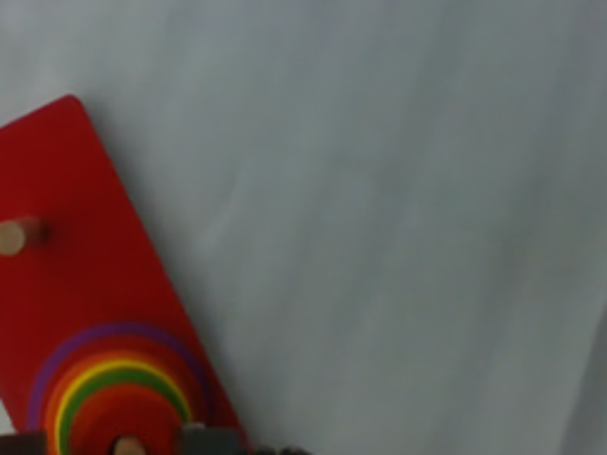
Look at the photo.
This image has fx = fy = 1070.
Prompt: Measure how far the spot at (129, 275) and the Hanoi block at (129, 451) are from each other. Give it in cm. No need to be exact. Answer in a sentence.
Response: As the crow flies, the spot at (129, 275) to the Hanoi block at (129, 451) is 7 cm.

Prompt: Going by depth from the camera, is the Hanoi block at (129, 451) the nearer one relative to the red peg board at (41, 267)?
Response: Yes

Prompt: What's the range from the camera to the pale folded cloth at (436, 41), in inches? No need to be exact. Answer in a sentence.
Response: Along the camera's viewing axis, the pale folded cloth at (436, 41) is 13 in out.

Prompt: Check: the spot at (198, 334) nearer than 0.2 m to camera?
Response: No

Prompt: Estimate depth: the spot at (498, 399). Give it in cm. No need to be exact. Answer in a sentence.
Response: The spot at (498, 399) has a depth from the camera of 34 cm.

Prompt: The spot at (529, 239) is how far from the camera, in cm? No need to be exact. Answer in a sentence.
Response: The spot at (529, 239) has a depth from the camera of 35 cm.

